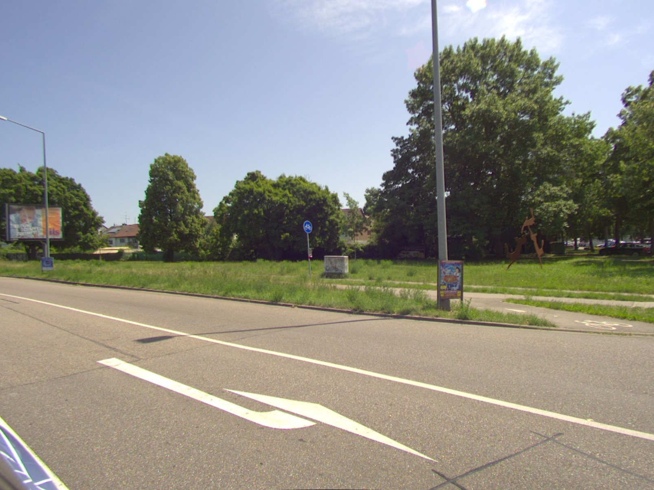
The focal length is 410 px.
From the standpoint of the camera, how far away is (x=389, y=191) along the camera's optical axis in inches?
1731

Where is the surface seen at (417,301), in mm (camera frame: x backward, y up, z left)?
(-11272, -1519, -2503)

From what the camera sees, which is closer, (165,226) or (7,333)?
(7,333)

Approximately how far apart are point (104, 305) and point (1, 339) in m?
4.95

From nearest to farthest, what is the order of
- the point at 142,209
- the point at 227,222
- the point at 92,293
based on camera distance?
the point at 92,293 < the point at 227,222 < the point at 142,209

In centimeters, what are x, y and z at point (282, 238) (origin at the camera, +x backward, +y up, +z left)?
(-4386, 73, 474)

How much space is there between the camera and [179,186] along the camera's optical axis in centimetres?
5562

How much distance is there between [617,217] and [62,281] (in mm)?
53055

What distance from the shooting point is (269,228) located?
44282mm

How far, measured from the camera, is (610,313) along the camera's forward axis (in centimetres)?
885

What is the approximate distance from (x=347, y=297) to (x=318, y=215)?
34.0 meters

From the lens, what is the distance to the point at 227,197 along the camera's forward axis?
5132 cm

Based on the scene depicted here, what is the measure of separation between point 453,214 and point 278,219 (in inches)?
777

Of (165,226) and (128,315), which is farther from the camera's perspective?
(165,226)

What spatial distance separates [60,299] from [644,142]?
85.1ft

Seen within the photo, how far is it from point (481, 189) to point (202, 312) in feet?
103

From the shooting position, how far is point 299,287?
48.4 feet

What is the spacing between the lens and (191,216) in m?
59.5

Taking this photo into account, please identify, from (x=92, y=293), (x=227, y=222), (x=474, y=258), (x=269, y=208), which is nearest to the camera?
(x=92, y=293)

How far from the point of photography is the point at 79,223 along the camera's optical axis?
65.1 meters

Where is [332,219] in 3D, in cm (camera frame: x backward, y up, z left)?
(-4673, 289, -71)

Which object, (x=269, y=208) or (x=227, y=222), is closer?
(x=269, y=208)

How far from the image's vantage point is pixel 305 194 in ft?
153
